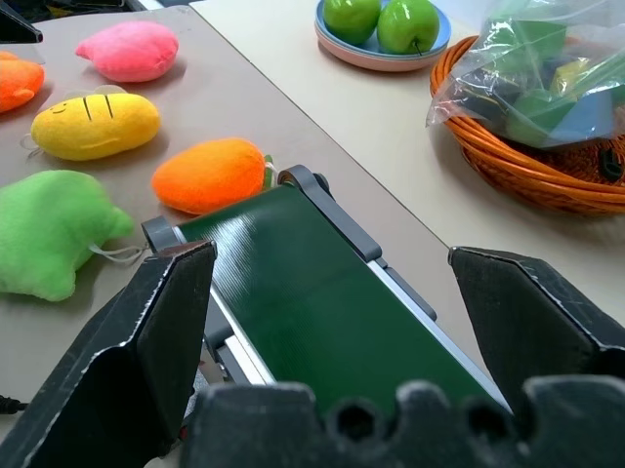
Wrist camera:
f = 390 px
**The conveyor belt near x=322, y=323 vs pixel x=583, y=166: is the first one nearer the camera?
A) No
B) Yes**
B

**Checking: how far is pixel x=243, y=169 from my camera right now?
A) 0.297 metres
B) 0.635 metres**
A

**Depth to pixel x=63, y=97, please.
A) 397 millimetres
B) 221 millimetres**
A

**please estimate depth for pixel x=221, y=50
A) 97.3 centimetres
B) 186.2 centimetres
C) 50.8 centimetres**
C

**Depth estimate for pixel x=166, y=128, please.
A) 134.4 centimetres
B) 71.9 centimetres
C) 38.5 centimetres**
C

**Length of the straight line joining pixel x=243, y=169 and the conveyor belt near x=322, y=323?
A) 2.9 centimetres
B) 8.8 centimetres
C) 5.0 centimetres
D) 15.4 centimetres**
D

